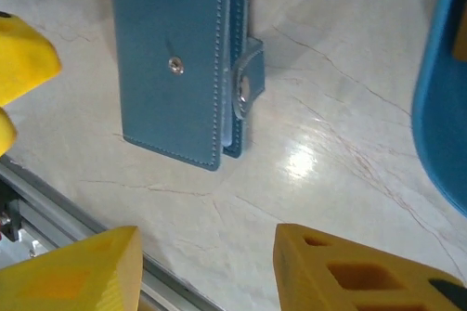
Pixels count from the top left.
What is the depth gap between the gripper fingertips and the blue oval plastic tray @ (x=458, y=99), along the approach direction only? Around 5 centimeters.
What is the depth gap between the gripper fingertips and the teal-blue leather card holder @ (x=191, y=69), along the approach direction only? Around 10 centimeters.
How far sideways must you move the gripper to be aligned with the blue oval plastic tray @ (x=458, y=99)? Right 9 centimeters.
